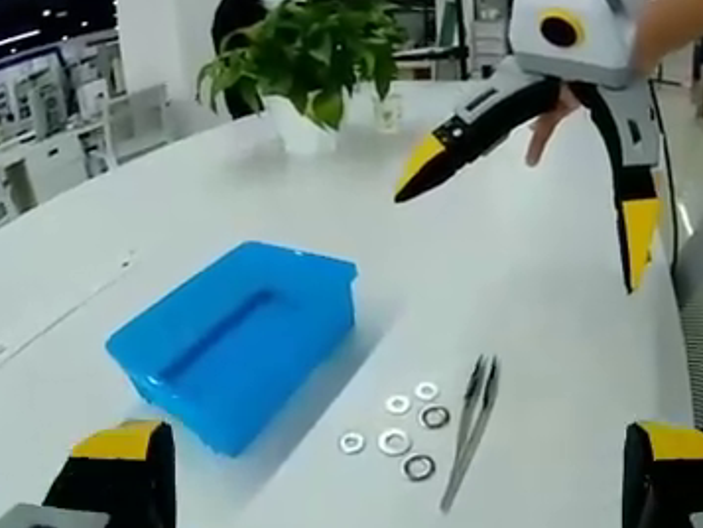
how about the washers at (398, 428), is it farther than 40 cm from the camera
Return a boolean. false
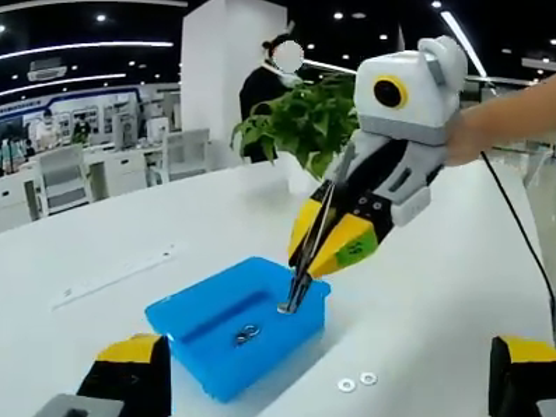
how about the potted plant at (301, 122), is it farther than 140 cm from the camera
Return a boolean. false
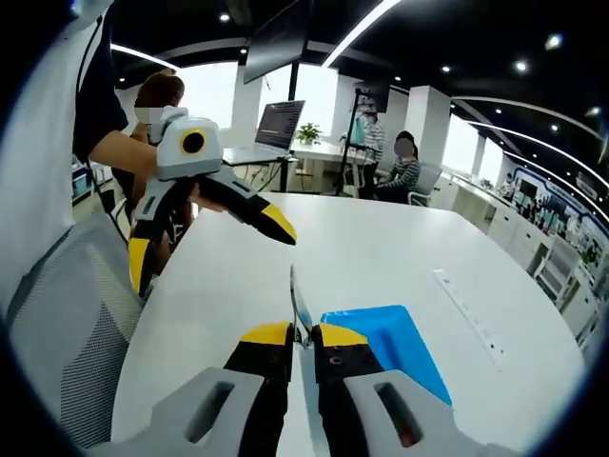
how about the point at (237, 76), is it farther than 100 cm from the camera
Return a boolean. true
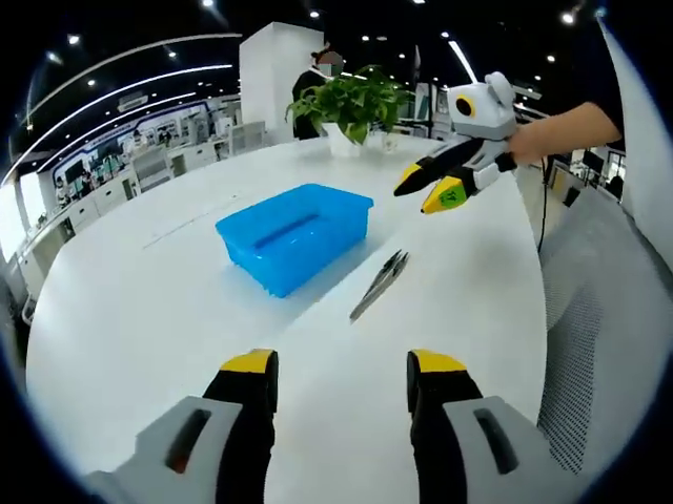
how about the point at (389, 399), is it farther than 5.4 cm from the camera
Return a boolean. true
